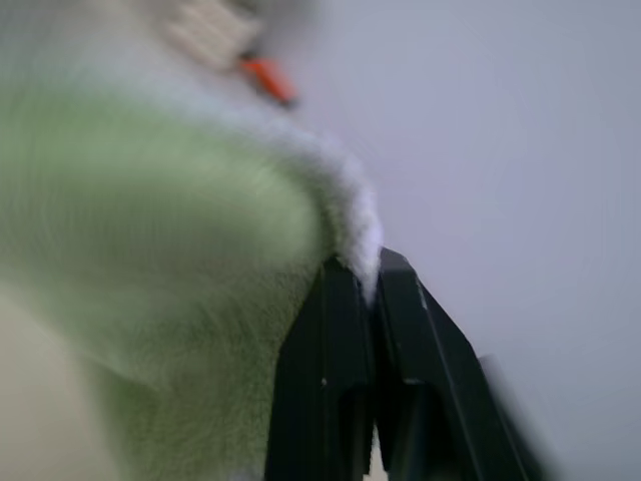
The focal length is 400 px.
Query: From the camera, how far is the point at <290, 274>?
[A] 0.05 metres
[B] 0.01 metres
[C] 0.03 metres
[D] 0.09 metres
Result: [D] 0.09 metres
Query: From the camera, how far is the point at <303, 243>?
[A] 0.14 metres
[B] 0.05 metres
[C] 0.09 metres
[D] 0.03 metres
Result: [C] 0.09 metres
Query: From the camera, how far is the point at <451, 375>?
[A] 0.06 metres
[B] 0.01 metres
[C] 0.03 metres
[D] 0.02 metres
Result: [A] 0.06 metres
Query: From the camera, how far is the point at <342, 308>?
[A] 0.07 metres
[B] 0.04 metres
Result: [A] 0.07 metres
